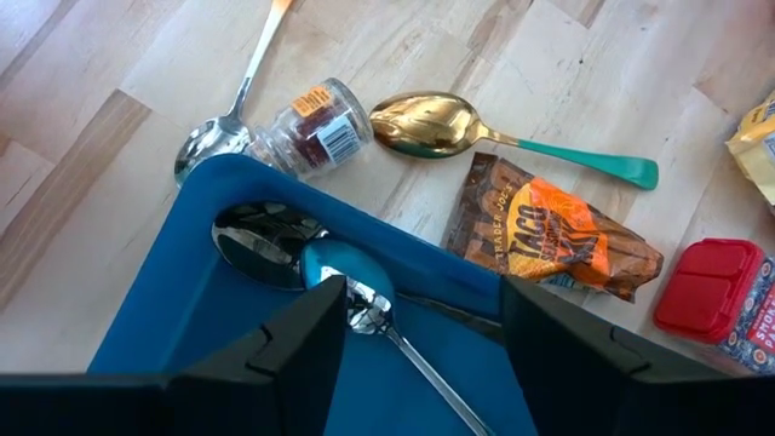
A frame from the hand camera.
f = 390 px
Prompt: Does moving the spice jar at (x=319, y=132) a short way to the left in the image take it farther from the taco seasoning packet at (x=528, y=231)?
A. no
B. yes
Response: B

Prompt: Looking through the camera, which side of the taco seasoning packet at (x=528, y=231) does the silver metal spoon at (x=222, y=137) sit on, left or right?
A. left
B. right
Response: A

Prompt: Ranking the objects by how close they appear to the image's bottom edge, closest first, does the taco seasoning packet at (x=528, y=231) rank above the spice jar at (x=319, y=132)?
A. yes
B. no
Response: A

Prompt: Would a hand coming straight in from the left edge of the frame pass the silver metal spoon at (x=222, y=137)'s horizontal position before reaching the gold spoon at (x=429, y=126)'s?
A. yes
B. no
Response: A

